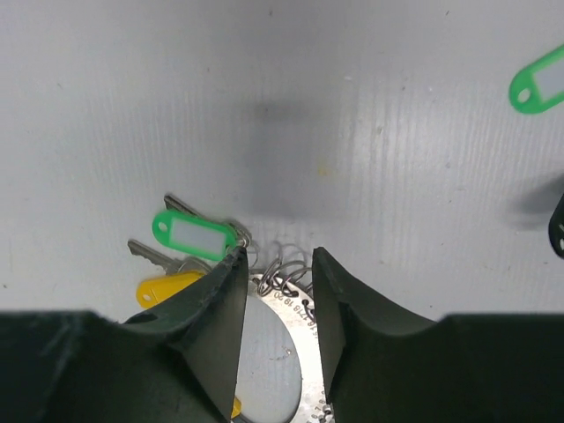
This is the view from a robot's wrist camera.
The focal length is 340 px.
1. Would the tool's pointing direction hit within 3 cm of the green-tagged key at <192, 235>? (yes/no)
No.
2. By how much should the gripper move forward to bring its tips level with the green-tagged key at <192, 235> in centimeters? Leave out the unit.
3.0
